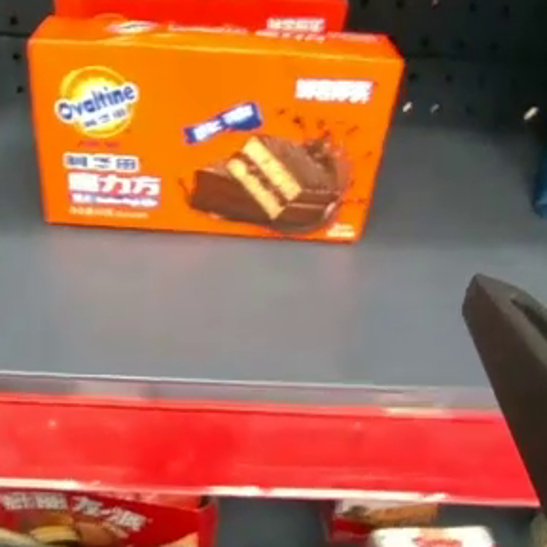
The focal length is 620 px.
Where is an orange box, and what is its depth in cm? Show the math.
Location: (214, 125)
Edge pixels: (34, 120), (384, 139)
Apparent size = sqrt((384 - 34)**2 + (139 - 120)**2) = 351 px
Real size ~ 18.9 cm
Distance = focal length * real size / apparent size = 620 * 18.9 / 351 = 33.4 cm
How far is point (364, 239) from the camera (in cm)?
36.9
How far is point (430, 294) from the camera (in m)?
0.326
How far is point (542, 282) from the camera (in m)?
0.338
